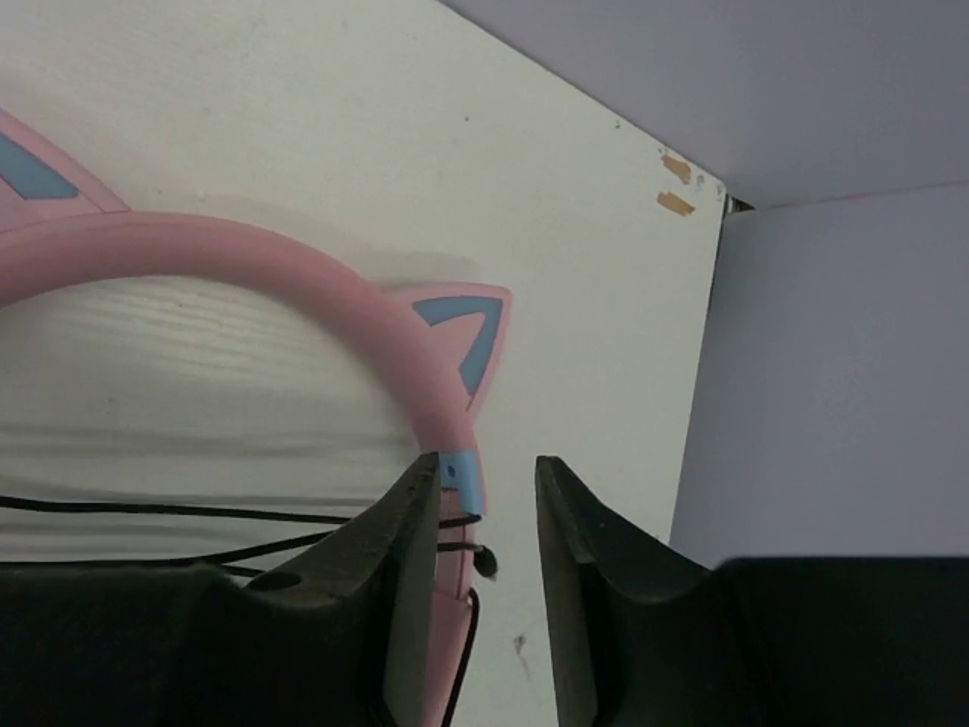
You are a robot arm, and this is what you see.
For the fingers to line up with the cat ear at pixel x=465, y=314, the hand should shift 0.3 inches left.
From the fingertips, the distance to the pink headband comes to 2.5 inches.
Looking down the gripper's axis, the fingertips are behind the cat ear at pixel x=465, y=314 by 2.9 inches.
